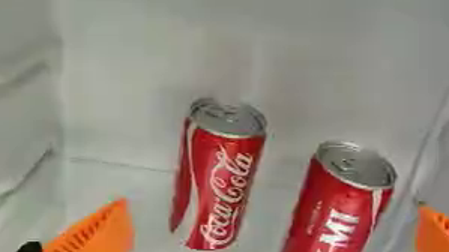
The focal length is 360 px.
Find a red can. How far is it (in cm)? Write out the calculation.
Pixel: (349, 180)
Endpoints: (297, 208), (369, 234)
Apparent size = sqrt((369 - 297)**2 + (234 - 208)**2) = 77 px
Actual size ~ 4.8 cm
Depth = focal length * actual size / apparent size = 360 * 4.8 / 77 = 22.4 cm
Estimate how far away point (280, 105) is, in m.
0.34
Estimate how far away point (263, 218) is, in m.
0.40
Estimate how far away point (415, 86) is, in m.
0.35
